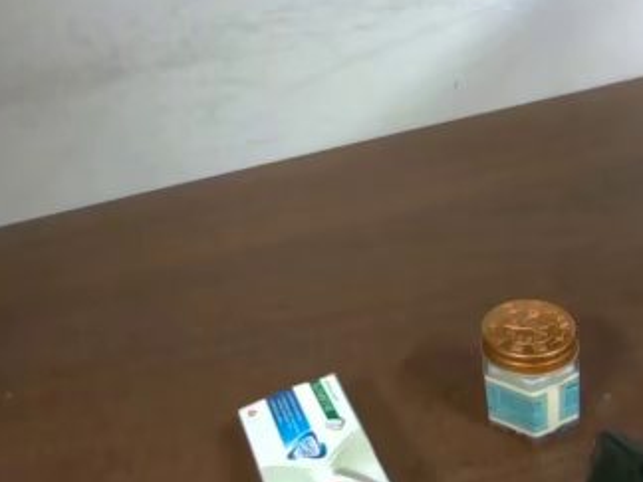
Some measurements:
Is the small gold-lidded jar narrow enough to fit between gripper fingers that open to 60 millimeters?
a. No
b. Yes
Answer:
b
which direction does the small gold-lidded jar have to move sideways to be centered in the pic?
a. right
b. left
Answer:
b
